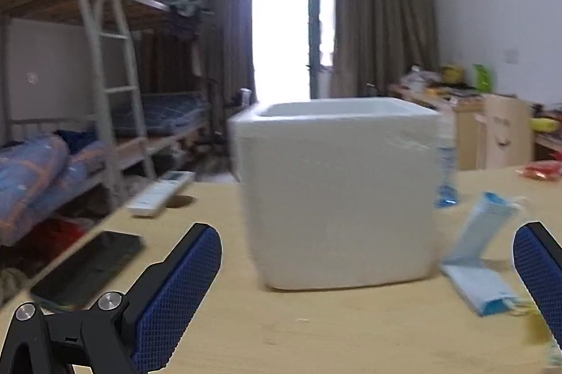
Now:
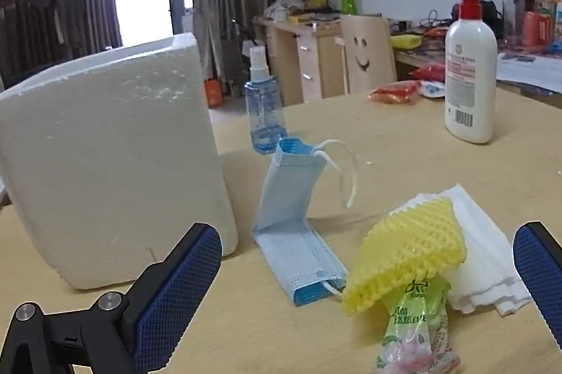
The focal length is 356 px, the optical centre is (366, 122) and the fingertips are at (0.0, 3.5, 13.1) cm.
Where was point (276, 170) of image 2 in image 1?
[479, 214]
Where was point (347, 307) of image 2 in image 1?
[519, 319]
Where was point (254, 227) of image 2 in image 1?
[444, 259]
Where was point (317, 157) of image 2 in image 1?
[511, 208]
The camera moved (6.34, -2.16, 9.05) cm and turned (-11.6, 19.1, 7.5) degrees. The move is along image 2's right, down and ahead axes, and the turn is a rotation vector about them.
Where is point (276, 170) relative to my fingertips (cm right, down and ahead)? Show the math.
Same point in image 1: (479, 214)
Lens distortion: too large to triangulate
Depth ~ 23.8 cm
Right of the camera ~ -6.2 cm
Down from the camera ~ 3.3 cm
Offset = (right, down, depth) - fingertips = (-6.2, 3.3, 23.8) - (0.0, 3.5, 13.1) = (-6.2, -0.2, 10.7) cm
Between the fingers? no
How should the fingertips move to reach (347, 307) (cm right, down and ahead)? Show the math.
Same point in image 1: (519, 319)
Lens distortion: too large to triangulate
Depth ~ 15.9 cm
Right of the camera ~ -0.9 cm
Down from the camera ~ 9.2 cm
Offset = (right, down, depth) - fingertips = (-0.9, 9.2, 15.9) - (0.0, 3.5, 13.1) = (-0.9, 5.7, 2.8) cm
Between the fingers? no
